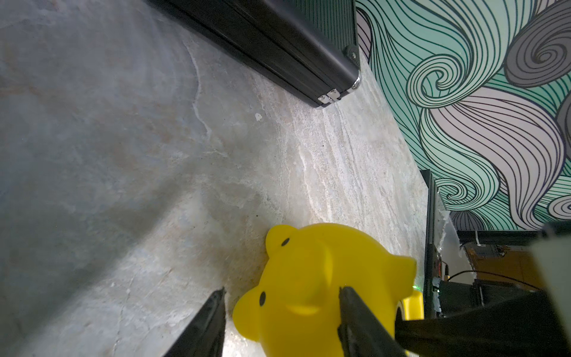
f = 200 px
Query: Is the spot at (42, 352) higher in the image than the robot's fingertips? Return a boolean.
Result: False
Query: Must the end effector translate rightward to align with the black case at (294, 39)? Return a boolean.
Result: True
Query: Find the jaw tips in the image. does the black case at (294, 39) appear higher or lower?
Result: Higher
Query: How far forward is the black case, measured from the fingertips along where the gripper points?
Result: 14.2 cm
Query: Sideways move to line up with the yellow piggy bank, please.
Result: Right: 2.4 cm
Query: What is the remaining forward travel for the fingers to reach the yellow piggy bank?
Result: 2.0 cm
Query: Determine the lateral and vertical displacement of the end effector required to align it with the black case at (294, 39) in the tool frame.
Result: Right: 1.1 cm, up: 11.3 cm
